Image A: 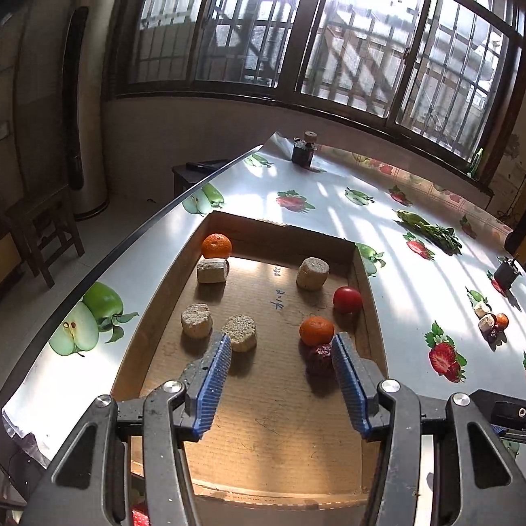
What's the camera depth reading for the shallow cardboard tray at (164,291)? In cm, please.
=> Approximately 21.1 centimetres.
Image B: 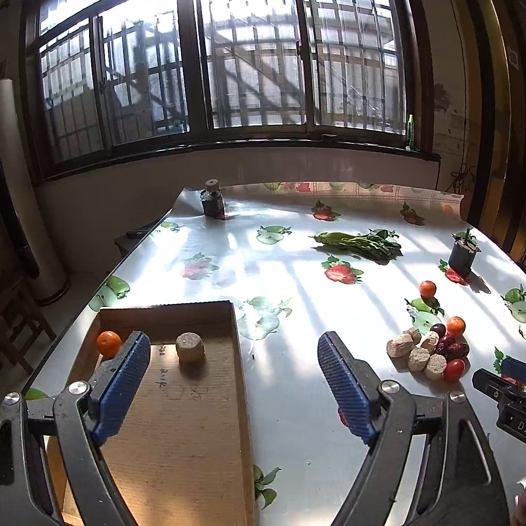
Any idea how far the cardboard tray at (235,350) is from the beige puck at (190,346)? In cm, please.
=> Roughly 5.6 centimetres.
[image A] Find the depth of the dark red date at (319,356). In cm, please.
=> 20.3 centimetres, roughly.
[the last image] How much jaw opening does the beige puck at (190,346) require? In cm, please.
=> 3.3 centimetres wide.
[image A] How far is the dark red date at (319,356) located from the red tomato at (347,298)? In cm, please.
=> Around 8.0 centimetres.
